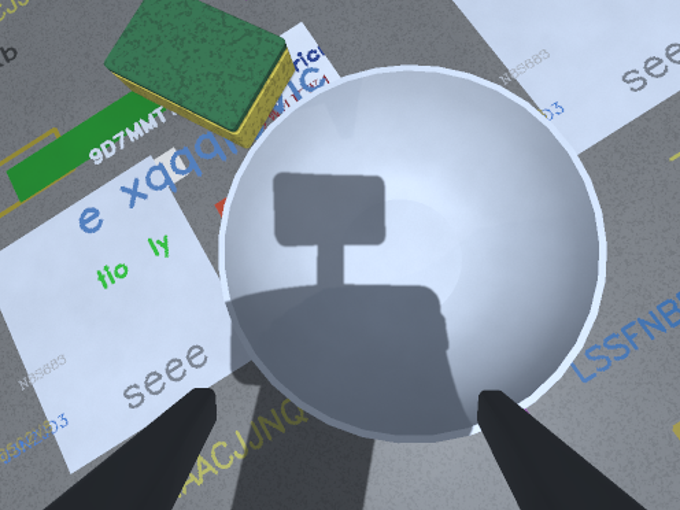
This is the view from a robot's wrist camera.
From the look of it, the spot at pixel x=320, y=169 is 23 cm from the camera.
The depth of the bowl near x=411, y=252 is 24 cm.
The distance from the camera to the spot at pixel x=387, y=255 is 24 cm.
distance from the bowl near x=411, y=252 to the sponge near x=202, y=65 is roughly 16 cm
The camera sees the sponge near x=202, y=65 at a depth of 24 cm.
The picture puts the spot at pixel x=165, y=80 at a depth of 24 cm.
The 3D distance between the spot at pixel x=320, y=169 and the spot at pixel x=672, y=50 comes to 22 cm.
